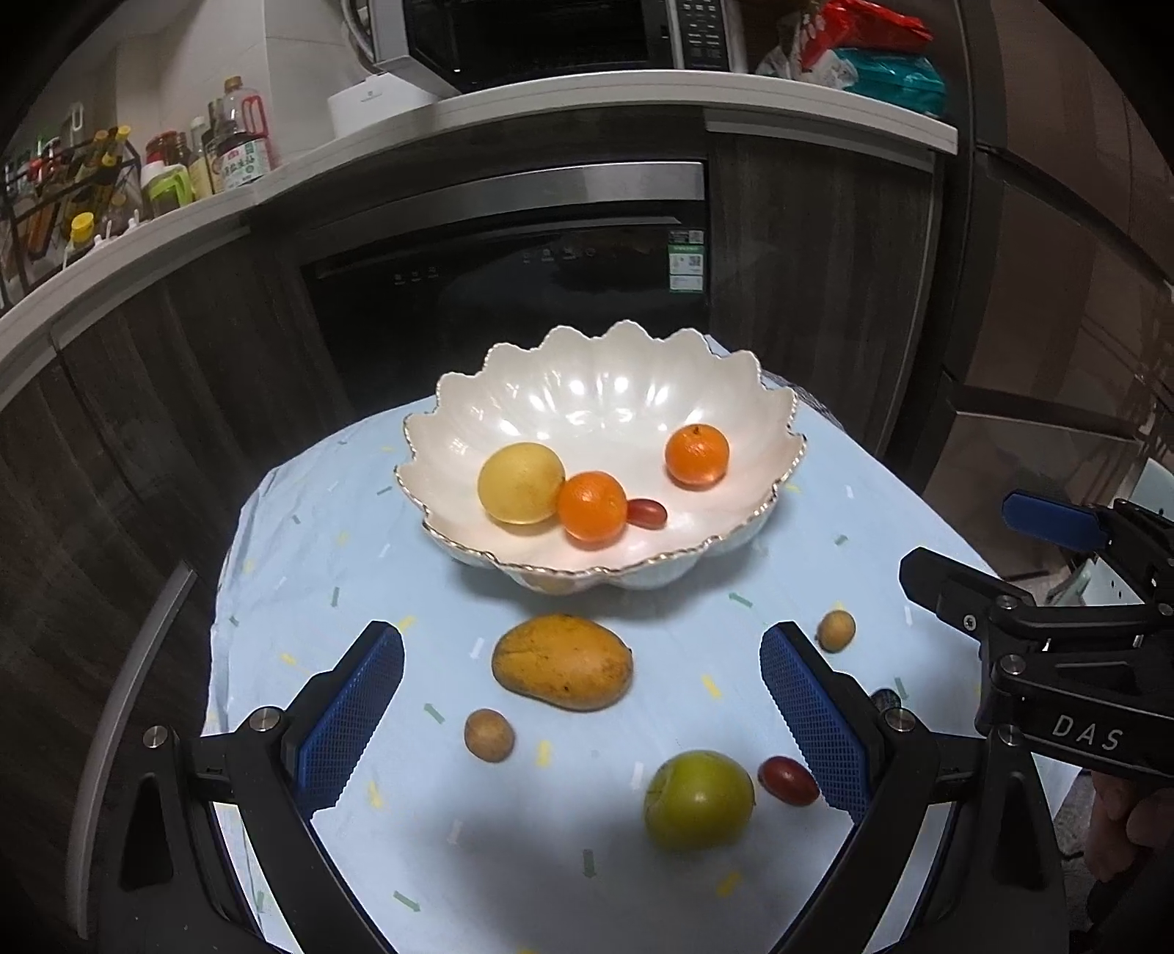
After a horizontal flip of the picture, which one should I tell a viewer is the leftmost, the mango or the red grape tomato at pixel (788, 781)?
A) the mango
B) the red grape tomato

B

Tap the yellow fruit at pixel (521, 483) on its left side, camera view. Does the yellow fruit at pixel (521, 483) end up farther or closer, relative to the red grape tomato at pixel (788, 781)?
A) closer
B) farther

A

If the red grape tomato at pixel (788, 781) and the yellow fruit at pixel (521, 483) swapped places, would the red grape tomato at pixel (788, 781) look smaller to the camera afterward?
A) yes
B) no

A

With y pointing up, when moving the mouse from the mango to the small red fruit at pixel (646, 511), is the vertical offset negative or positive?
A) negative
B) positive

B

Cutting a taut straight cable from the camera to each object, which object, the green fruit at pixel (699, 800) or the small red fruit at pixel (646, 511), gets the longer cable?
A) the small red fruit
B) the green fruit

A

